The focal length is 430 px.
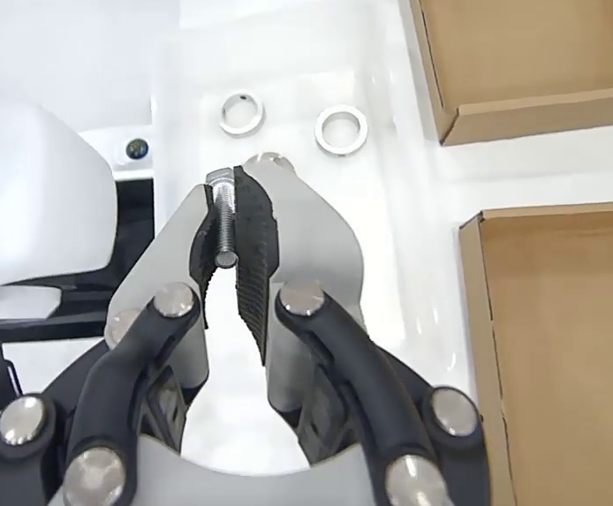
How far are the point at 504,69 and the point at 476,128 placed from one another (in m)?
0.09

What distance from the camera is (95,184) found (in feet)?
1.44

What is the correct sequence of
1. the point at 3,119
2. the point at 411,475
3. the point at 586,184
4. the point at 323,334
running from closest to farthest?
the point at 411,475
the point at 323,334
the point at 3,119
the point at 586,184

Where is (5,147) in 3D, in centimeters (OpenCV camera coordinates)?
(-26.2, -8.8, 32.9)

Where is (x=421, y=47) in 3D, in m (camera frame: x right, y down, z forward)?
(0.104, -0.189, 0.382)

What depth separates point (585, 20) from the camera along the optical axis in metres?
0.40

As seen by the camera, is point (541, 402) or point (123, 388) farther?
point (541, 402)

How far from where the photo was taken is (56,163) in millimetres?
368

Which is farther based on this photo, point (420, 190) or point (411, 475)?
point (420, 190)

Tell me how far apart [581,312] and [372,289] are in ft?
0.56

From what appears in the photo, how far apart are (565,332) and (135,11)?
4.484ft

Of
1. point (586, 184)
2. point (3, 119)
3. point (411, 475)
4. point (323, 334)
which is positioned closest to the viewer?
point (411, 475)

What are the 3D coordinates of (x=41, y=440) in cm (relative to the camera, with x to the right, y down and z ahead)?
(-4.2, 3.0, 6.6)

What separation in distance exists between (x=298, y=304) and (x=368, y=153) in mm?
342

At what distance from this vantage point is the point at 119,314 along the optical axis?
8.3cm

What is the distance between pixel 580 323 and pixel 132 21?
1.35 m

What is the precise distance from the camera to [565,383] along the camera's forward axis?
364mm

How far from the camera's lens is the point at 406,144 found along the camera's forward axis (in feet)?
1.32

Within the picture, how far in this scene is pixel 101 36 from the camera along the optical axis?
118.7 centimetres

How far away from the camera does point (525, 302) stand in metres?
0.38

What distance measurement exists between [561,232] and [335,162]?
205 mm

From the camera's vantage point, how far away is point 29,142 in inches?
13.60

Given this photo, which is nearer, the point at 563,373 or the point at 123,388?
the point at 123,388
